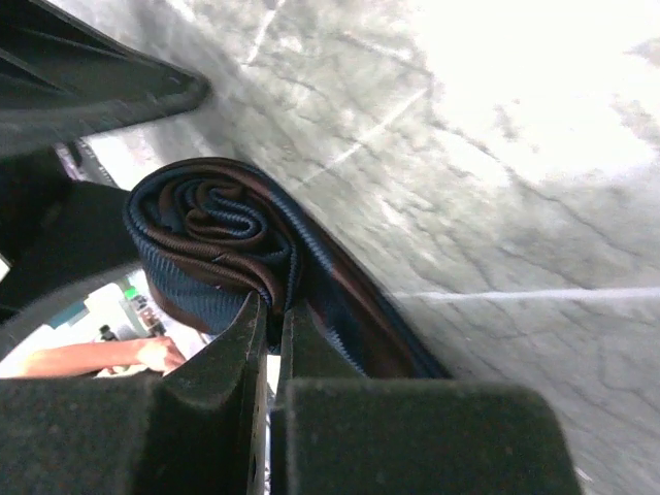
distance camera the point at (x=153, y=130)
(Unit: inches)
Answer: 8.4in
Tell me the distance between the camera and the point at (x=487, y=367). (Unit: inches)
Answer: 4.4in
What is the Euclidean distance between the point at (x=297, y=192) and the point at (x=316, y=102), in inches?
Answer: 1.4in
